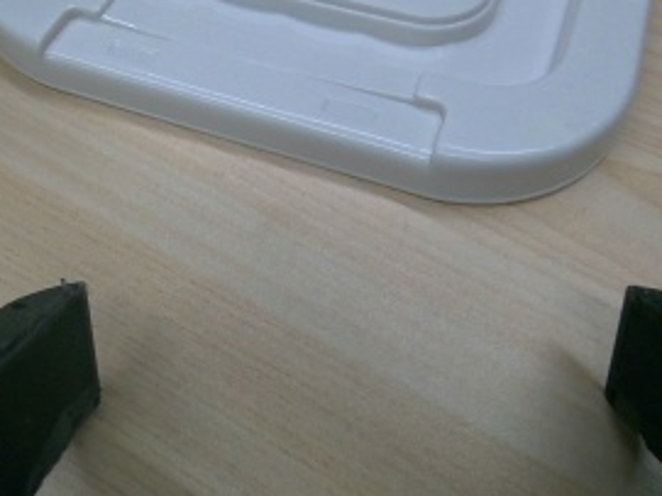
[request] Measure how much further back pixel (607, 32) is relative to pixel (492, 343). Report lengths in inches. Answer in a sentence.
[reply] Pixel (607, 32) sits deeper in the scene than pixel (492, 343), by 1.0 inches.
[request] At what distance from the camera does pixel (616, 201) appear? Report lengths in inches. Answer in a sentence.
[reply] The distance between the camera and pixel (616, 201) comes out to 4.7 inches.
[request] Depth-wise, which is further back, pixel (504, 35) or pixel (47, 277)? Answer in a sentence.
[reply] Comparing pixel (504, 35) with pixel (47, 277), the object at greater depth is pixel (504, 35).
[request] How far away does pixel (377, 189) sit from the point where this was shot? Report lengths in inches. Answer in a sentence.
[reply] The depth of pixel (377, 189) is 4.7 inches.
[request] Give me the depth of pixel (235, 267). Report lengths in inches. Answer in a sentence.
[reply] The depth of pixel (235, 267) is 4.2 inches.
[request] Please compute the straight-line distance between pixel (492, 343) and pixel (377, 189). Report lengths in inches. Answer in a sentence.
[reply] In the real scene, pixel (492, 343) and pixel (377, 189) are separated by 1.6 inches, point to point.
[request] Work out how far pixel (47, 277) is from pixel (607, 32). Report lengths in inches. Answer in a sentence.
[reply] distance from pixel (47, 277) to pixel (607, 32) is roughly 5.3 inches
